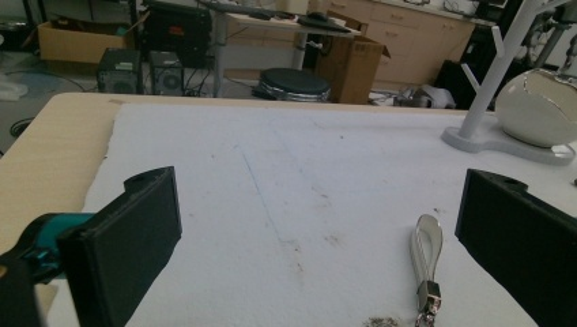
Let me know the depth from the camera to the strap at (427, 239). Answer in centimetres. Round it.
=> Roughly 24 centimetres from the viewpoint.
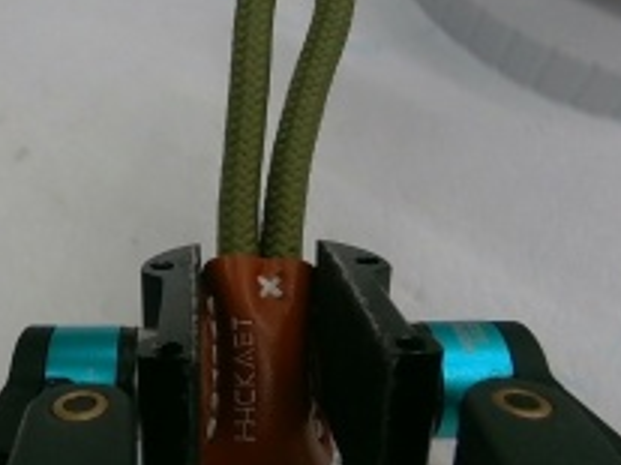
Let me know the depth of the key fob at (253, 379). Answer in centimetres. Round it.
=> Roughly 9 centimetres from the viewpoint.
